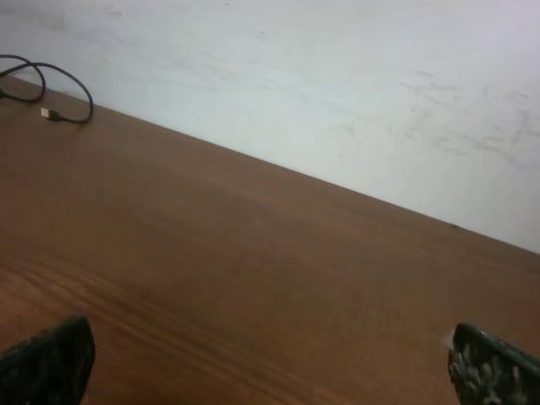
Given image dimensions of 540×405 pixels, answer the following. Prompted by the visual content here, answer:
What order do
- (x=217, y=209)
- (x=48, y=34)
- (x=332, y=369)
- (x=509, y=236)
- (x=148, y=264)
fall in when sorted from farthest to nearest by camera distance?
(x=48, y=34)
(x=509, y=236)
(x=217, y=209)
(x=148, y=264)
(x=332, y=369)

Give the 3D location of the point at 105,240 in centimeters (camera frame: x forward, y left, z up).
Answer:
(38.9, 17.2, -3.9)

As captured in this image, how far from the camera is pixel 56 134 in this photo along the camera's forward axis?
586mm

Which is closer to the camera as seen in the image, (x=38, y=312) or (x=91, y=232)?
(x=38, y=312)

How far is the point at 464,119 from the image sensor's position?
0.54m

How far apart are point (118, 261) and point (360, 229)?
0.32 meters

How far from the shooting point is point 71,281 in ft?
1.08

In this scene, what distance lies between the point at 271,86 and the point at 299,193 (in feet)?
0.61

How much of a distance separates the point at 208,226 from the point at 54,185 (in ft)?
0.65

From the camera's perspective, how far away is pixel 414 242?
20.72 inches

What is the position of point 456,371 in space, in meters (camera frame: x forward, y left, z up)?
(0.092, -0.047, -0.042)

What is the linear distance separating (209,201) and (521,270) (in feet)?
1.49

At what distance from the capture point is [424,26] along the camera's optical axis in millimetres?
510

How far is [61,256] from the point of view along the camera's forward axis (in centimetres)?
35.5

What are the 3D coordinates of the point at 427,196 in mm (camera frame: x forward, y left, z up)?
(601, -258, 9)

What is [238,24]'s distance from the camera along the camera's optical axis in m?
0.59

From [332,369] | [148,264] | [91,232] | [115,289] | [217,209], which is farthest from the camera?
[217,209]

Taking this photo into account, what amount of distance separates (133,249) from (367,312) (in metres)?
0.25

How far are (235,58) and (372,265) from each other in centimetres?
39.7

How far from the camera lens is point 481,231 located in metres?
0.59

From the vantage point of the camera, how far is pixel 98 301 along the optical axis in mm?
318

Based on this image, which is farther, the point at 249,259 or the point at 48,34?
the point at 48,34

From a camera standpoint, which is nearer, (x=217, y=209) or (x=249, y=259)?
(x=249, y=259)
